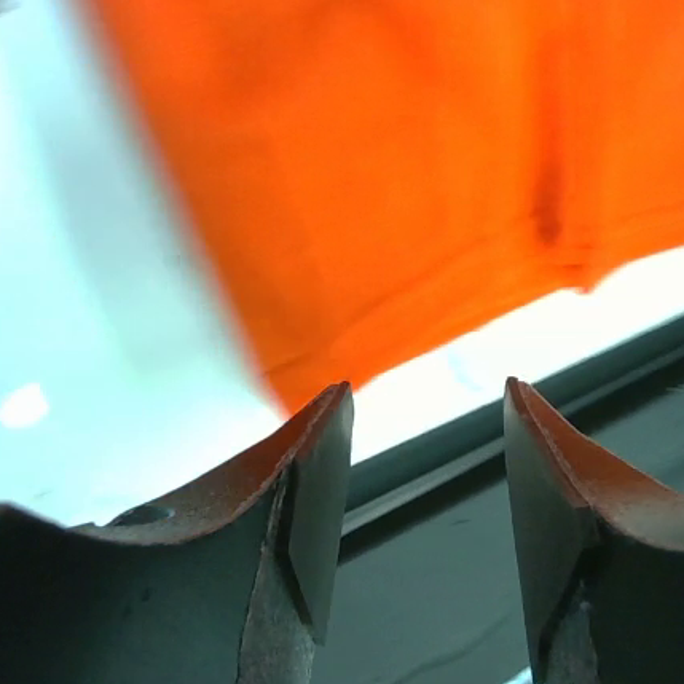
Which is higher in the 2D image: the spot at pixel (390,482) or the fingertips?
The fingertips.
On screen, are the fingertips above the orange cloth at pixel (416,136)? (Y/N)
N.
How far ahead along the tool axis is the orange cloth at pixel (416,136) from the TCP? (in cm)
5.9 cm.
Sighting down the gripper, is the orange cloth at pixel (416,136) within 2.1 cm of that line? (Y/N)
N
